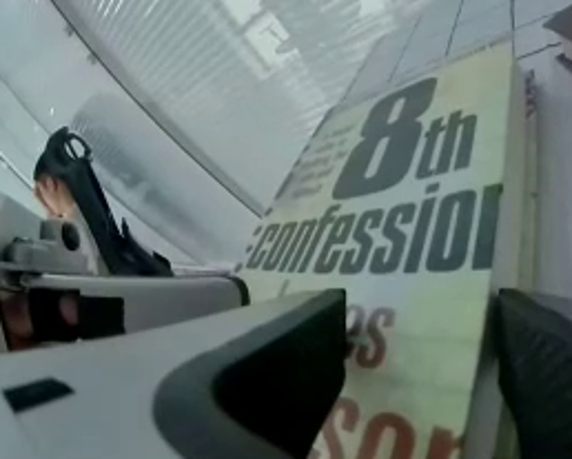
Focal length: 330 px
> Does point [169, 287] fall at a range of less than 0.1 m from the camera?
no
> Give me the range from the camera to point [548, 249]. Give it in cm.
Somewhere near 10.7 cm.
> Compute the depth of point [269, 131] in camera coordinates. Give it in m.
0.793 m.
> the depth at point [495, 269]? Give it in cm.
It's 8.8 cm away.
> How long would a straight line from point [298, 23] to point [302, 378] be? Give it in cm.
About 56.3 cm apart.
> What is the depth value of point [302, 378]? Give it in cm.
About 8.7 cm.
